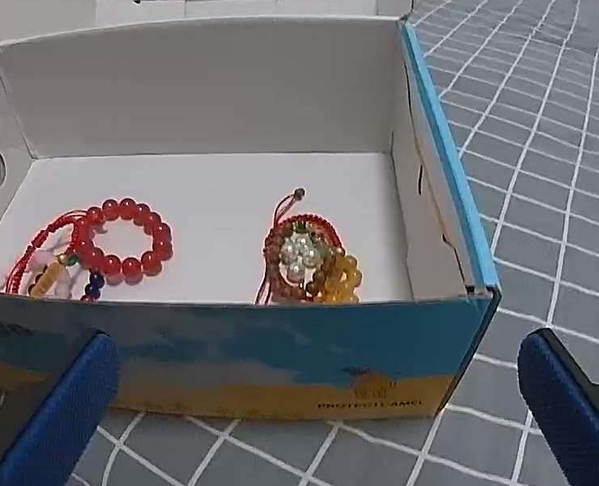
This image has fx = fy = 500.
<question>Distance of pixel x=528, y=475 from the lens, in centimetres? Answer in a sentence.</question>
<answer>It's roughly 21.9 cm from the lens.</answer>
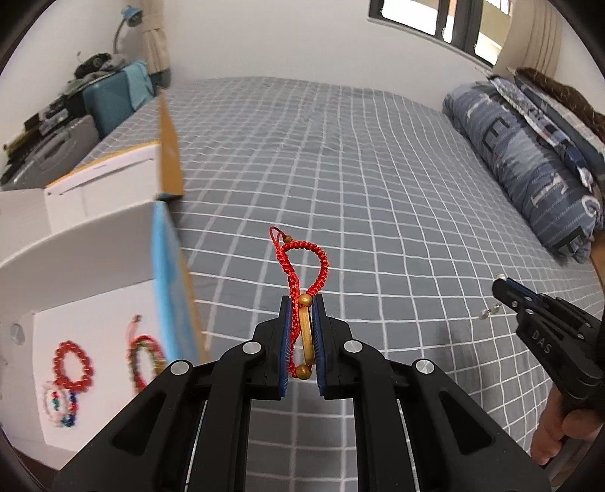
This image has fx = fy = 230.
<question>Distance of pixel x=206, y=120 from the lens, in centimetres? Answer in a sentence.</question>
<answer>It's roughly 64.7 cm from the lens.</answer>
